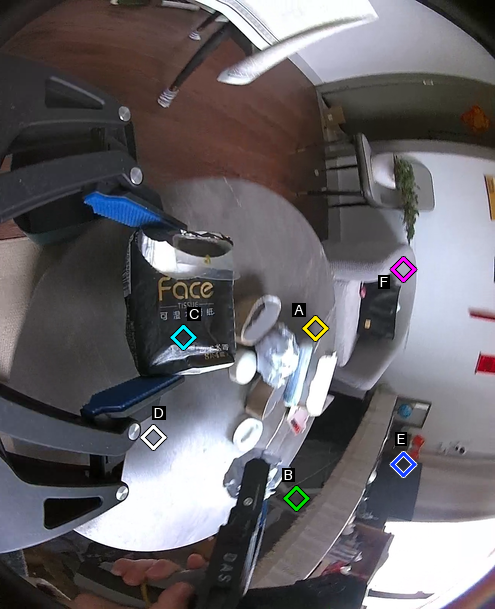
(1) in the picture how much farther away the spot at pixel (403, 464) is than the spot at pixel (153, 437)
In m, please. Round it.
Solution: 0.93m.
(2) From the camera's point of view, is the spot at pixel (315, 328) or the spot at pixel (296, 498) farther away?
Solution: The spot at pixel (296, 498).
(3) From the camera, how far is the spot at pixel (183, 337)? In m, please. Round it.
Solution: 0.11m.
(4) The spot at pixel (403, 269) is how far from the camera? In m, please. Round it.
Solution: 1.09m.
